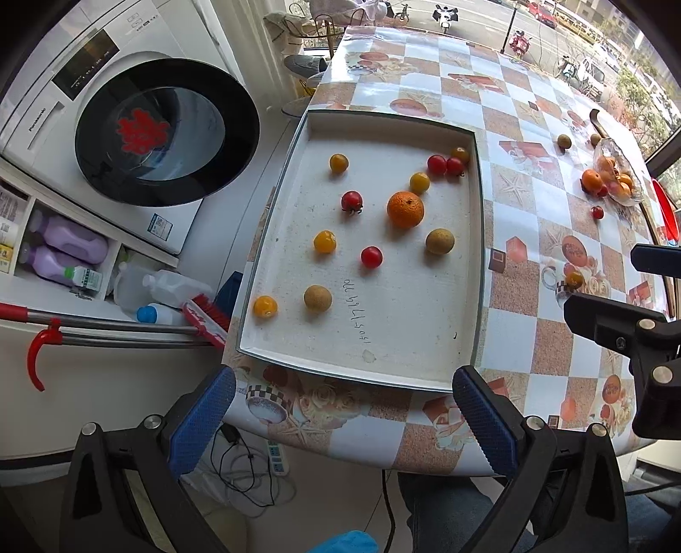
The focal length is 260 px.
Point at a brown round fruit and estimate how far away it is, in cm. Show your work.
Location: (318, 298)
Edges: (303, 295), (331, 302)
Size in pixels = sqrt((331 - 303)^2 + (302 - 295)^2) = 29 px
Physical size: about 2.6 cm
Distance = focal length * physical size / size in pixels = 260 * 2.6 / 29 = 23.3 cm
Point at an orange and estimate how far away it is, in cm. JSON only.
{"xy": [405, 206], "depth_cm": 23.2}
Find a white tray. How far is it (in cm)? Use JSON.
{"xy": [419, 300], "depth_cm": 24.5}
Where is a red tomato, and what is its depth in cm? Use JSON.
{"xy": [372, 258], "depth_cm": 24.0}
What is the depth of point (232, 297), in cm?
79.4
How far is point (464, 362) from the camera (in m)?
0.217
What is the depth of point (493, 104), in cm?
29.2
